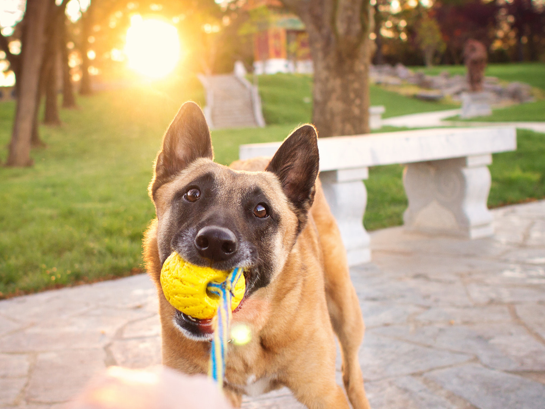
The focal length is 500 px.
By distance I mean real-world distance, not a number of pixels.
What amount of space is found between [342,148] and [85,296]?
295 cm

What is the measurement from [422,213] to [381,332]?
132 inches

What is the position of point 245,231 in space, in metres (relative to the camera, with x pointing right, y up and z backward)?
(-0.12, -0.11, -2.11)

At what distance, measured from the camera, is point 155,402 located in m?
0.65

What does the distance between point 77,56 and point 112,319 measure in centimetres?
5045

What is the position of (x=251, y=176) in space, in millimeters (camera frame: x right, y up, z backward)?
(-103, 137, -2412)

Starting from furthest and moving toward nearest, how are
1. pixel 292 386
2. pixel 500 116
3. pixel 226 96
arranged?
pixel 226 96, pixel 500 116, pixel 292 386

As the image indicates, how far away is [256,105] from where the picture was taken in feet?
91.1

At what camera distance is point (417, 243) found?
6.40m

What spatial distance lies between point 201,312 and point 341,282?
1.35 m

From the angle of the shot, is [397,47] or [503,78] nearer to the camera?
[503,78]

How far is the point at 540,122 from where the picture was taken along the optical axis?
19058 millimetres

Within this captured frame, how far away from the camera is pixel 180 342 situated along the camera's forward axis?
2.22 meters

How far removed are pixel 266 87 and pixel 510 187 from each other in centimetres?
2594

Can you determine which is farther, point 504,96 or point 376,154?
point 504,96

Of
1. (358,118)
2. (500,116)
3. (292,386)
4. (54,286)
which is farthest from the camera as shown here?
(500,116)

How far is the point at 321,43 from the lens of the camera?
308 inches

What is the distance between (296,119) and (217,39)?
83.1 feet

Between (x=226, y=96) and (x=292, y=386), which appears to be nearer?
(x=292, y=386)

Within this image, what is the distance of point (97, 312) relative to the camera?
14.2ft

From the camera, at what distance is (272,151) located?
4.64 m

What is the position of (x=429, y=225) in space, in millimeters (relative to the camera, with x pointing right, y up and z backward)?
(2078, -277, -6835)

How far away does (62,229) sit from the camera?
21.3 feet
